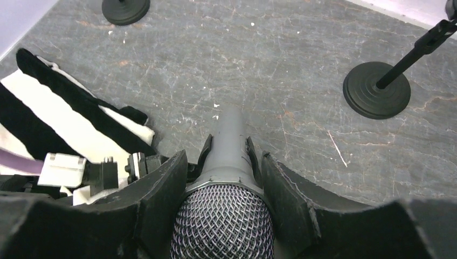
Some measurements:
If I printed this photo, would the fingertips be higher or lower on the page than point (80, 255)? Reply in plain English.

In the photo, the fingertips appear higher than point (80, 255).

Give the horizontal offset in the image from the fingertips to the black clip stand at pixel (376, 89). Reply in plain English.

About 0.263m to the right, I think.

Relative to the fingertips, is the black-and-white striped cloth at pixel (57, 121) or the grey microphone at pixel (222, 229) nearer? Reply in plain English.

The grey microphone.

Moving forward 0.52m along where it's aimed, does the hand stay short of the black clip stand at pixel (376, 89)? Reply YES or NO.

NO

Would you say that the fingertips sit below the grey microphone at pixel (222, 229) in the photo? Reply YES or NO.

NO.

